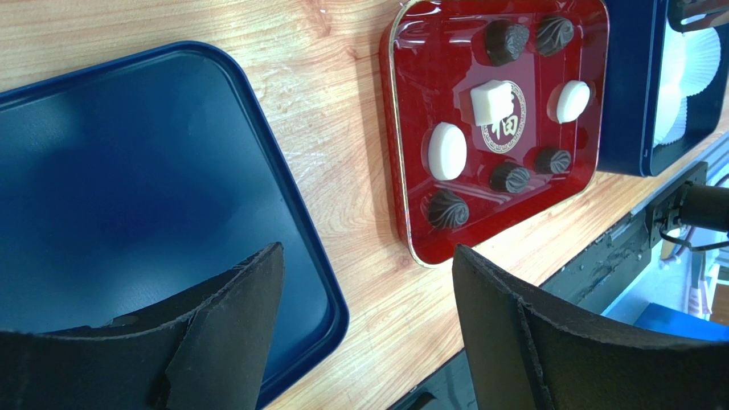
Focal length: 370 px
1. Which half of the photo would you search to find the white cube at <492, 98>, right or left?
Right.
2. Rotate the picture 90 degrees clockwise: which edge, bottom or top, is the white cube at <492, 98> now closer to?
Bottom.
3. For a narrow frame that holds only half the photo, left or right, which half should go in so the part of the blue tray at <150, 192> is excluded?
Right.
